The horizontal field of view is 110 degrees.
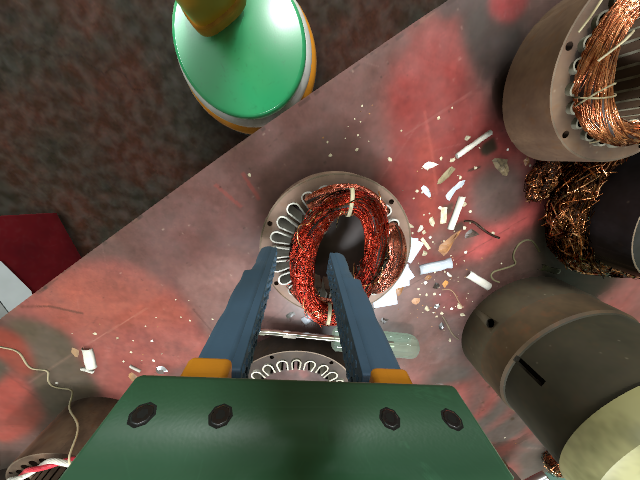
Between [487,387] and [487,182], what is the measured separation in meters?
0.288

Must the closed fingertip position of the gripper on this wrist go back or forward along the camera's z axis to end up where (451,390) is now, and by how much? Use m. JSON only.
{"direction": "back", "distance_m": 0.108}

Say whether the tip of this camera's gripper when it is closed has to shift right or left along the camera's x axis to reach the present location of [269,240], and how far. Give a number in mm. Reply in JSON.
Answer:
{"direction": "left", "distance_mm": 28}

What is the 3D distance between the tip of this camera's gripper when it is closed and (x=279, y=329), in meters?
0.127

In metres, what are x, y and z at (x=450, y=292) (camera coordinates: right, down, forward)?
(0.147, 0.059, 0.252)

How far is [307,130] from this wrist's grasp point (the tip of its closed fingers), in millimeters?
107

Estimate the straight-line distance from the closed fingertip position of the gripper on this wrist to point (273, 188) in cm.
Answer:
7.5

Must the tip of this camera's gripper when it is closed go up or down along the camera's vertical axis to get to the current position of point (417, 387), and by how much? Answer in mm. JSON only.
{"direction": "down", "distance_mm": 24}

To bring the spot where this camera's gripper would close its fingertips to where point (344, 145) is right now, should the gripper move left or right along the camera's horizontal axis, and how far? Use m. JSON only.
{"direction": "right", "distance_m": 0.034}

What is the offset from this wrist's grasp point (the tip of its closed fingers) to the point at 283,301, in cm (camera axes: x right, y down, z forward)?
(-2.6, 5.1, 7.5)

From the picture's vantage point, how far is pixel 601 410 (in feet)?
0.500

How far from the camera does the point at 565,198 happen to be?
20.4cm

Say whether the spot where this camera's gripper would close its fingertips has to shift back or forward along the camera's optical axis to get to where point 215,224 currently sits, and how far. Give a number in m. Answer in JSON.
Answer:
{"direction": "forward", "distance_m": 0.041}

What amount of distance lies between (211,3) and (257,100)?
203mm

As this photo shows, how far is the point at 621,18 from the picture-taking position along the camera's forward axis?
117 millimetres

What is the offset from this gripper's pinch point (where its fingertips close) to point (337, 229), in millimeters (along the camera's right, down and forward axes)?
(30, -25, 51)

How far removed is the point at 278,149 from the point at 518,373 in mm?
295

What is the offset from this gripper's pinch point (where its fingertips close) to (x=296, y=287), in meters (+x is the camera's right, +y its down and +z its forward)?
(-0.005, 0.021, 0.004)

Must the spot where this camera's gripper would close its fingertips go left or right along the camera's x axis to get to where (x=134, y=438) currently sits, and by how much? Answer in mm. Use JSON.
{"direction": "left", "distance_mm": 21}

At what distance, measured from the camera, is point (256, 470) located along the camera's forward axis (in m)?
0.040
